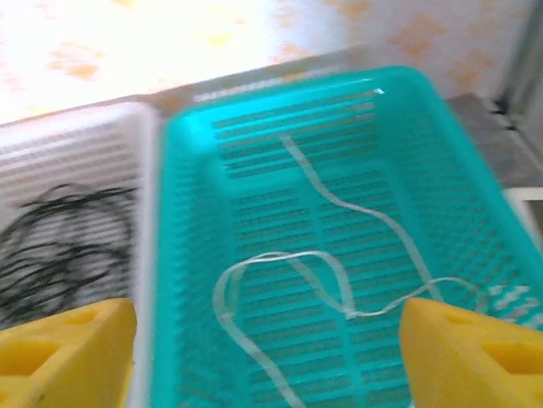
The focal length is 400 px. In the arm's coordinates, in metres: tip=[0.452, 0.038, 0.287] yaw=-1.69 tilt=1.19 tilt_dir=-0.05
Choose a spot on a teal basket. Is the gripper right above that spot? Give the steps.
Teal basket: at (376, 131)
Spot straight below the gripper: below the image
Gap right in the image: about 0.079 m
Gap up in the image: about 0.282 m
Image right, in the arm's axes = (cos(yaw), sin(yaw)) = (cos(-1.69), sin(-1.69)) = (-0.119, -0.993)
Image up, in the arm's axes = (-sin(yaw), cos(yaw)) = (0.993, -0.119)
Move = gap right * image right + gap up * image up = 0.079 * (-0.119, -0.993) + 0.282 * (0.993, -0.119) = (0.271, -0.112) m
Goal = tip + move = (0.452, 0.038) + (0.271, -0.112) = (0.723, -0.074) m
Distance to move = sqrt(0.271^2 + (-0.112)^2) = 0.293 m
Lined up (within 0.02 m)? 0.293 >= 0.02, so no
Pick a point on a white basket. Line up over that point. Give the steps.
White basket: at (97, 146)
Spot straight below the gripper: below the image
Gap right in the image: about -0.230 m
Gap up in the image: about 0.282 m
Image right, in the arm's axes = (cos(yaw), sin(yaw)) = (cos(-1.69), sin(-1.69)) = (-0.119, -0.993)
Image up, in the arm's axes = (-sin(yaw), cos(yaw)) = (0.993, -0.119)
Move = gap right * image right + gap up * image up = -0.230 * (-0.119, -0.993) + 0.282 * (0.993, -0.119) = (0.307, 0.195) m
Goal = tip + move = (0.452, 0.038) + (0.307, 0.195) = (0.759, 0.233) m
Distance to move = sqrt(0.307^2 + 0.195^2) = 0.364 m
Lined up before the move (within 0.02 m)? 0.364 >= 0.02, so no
